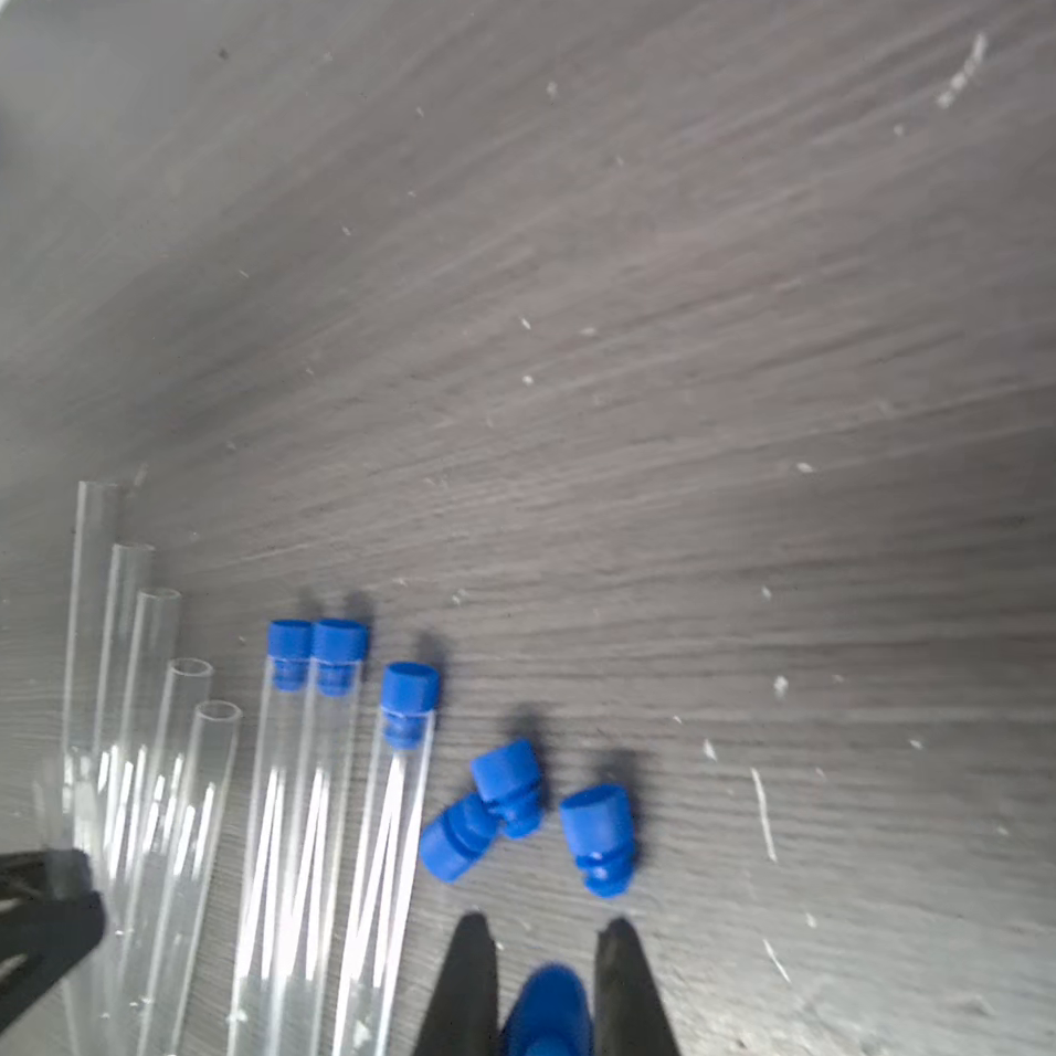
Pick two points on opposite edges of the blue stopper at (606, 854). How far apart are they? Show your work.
Real size ≈ 2.4 cm
Edge pixels: (590, 789), (616, 895)
Size in pixels = √((616 − 590)² + (895 − 789)²) = 109 px
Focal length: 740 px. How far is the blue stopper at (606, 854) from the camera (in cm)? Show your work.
Distance from the camera = focal length × real size ÷ size in pixels = 740 × 2.4 ÷ 109 = 16.3 cm
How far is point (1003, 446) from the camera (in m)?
0.130
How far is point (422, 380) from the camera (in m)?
0.229
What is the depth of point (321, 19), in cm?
27.4
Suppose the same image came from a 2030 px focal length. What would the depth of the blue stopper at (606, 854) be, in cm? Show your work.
Distance from the camera = focal length × real size ÷ size in pixels = 2030 × 2.4 ÷ 109 = 44.7 cm
